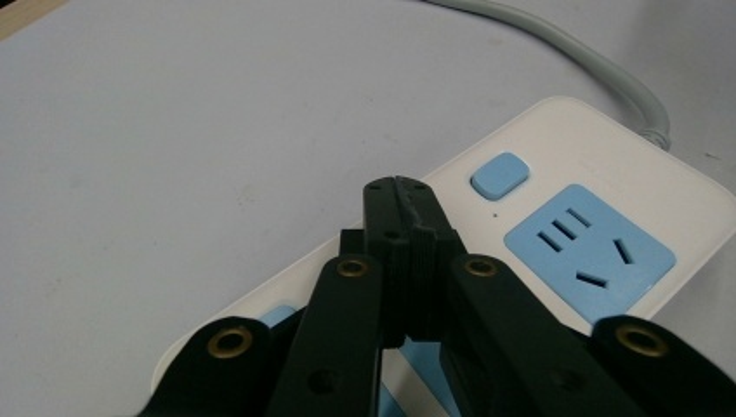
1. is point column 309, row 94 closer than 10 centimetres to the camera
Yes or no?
no
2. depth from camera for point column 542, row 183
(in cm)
11.5 centimetres
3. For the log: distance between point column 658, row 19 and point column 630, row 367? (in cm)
22.8 centimetres
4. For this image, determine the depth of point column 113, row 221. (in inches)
6.2 inches
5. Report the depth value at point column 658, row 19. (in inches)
8.0 inches
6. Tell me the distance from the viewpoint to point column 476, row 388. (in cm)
6.5 centimetres
